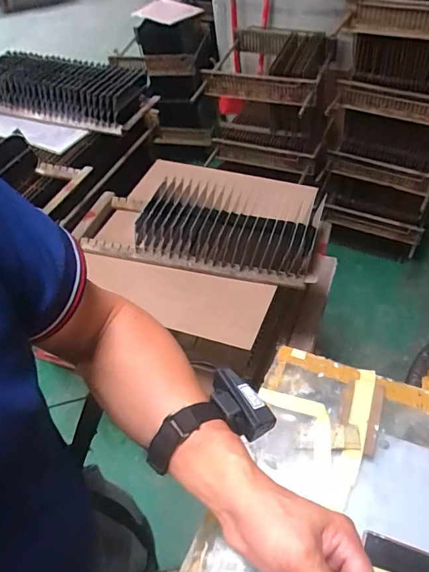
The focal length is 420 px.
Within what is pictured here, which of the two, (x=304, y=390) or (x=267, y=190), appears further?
(x=267, y=190)

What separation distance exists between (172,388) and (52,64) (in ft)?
3.70

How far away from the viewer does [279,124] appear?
64.49 inches

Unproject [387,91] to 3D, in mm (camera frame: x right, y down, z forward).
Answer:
(557, -611, 1345)

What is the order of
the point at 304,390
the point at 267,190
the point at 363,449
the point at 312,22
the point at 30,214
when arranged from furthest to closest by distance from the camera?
the point at 312,22, the point at 267,190, the point at 304,390, the point at 363,449, the point at 30,214

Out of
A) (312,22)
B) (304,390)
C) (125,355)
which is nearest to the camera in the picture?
(125,355)

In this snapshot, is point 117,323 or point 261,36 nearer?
point 117,323

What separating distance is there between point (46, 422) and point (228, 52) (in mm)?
1829

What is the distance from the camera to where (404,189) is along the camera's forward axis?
1.57m

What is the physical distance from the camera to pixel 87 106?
115.3cm

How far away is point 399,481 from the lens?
0.46 metres

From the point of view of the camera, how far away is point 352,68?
150.1cm

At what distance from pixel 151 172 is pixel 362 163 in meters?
0.89

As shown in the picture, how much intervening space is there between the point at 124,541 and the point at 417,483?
0.40m

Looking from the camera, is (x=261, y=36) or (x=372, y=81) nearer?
(x=372, y=81)

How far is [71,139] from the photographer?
4.097ft

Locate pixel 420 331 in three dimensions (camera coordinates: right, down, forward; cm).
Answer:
(80.7, 18.0, 156.0)

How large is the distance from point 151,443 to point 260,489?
0.11m

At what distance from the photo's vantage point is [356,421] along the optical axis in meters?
0.50

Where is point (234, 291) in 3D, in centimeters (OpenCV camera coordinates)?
(4.5, 1.5, 84.4)

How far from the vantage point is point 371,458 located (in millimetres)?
478

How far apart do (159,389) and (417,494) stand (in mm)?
325

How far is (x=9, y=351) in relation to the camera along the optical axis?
11.16 inches
